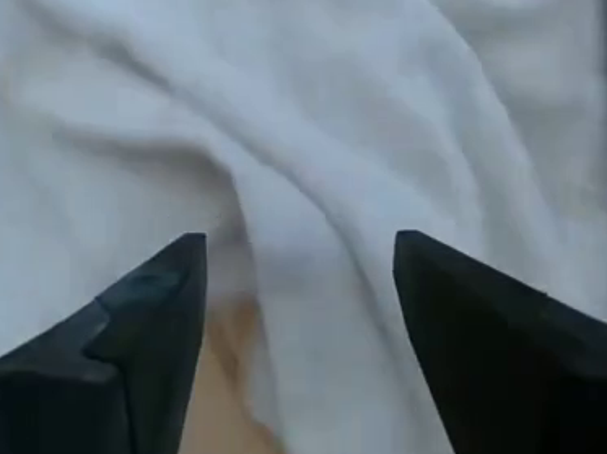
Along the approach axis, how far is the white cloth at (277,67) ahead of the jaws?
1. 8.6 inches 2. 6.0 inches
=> 2
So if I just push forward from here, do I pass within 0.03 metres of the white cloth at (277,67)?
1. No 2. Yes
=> 2
